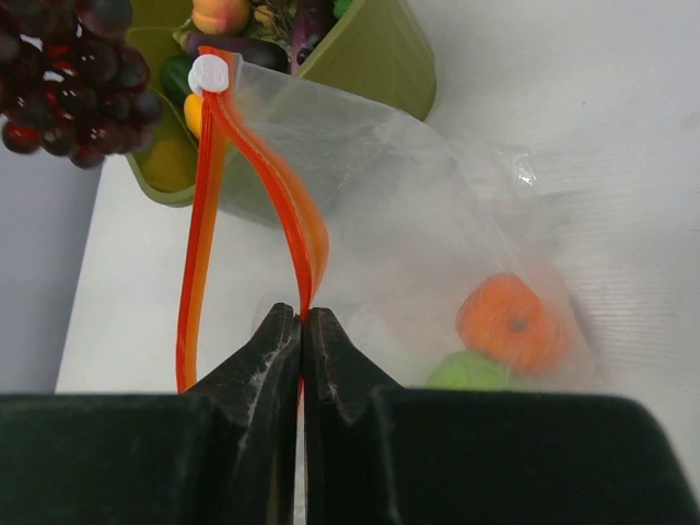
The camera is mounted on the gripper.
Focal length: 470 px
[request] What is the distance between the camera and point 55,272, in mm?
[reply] 738mm
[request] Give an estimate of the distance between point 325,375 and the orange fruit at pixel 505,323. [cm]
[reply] 29.6cm
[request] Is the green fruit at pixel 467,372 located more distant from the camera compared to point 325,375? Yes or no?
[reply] yes
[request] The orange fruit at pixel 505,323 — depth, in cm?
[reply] 36.2cm
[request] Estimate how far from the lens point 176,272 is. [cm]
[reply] 59.9cm
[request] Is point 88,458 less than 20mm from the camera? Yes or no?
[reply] no
